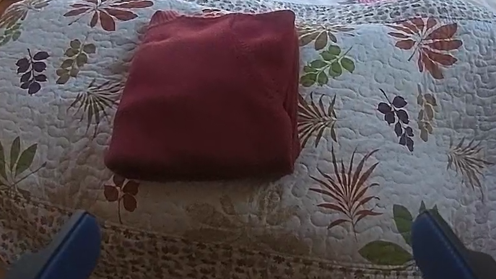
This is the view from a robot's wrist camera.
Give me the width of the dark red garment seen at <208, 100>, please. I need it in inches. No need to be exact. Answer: 9 inches.
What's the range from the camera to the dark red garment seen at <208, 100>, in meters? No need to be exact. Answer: 0.45 meters.
